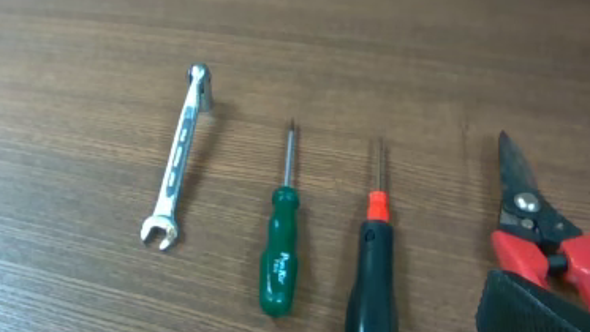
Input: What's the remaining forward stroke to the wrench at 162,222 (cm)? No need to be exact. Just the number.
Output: 15
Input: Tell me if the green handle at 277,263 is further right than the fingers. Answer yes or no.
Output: yes
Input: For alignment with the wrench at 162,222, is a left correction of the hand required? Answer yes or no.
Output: yes
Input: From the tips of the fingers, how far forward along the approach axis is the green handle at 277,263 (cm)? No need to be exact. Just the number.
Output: 12
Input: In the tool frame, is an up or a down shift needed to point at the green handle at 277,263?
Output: down
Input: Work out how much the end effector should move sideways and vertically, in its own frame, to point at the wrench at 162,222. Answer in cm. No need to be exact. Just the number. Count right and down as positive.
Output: (-4, 10)
